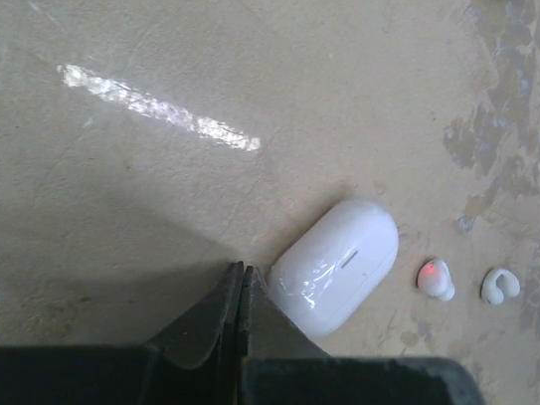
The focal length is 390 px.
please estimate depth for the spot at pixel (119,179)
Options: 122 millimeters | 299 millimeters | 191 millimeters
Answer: 122 millimeters
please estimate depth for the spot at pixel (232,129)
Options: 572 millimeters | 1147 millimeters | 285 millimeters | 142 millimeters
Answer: 142 millimeters
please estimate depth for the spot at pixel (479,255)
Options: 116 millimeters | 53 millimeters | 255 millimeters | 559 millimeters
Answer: 255 millimeters
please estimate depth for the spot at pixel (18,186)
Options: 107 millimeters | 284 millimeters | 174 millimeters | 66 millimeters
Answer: 107 millimeters
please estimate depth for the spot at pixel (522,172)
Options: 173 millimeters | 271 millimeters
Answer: 271 millimeters
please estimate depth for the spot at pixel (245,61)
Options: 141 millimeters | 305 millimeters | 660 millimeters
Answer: 141 millimeters
